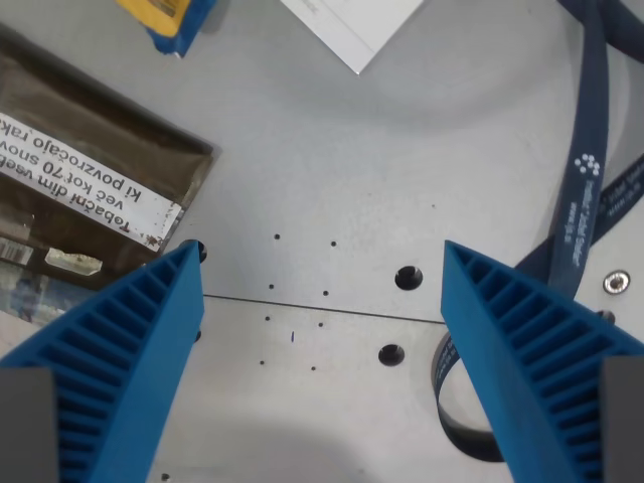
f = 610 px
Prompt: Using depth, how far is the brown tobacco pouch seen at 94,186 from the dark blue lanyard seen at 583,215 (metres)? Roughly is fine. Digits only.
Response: 0.29

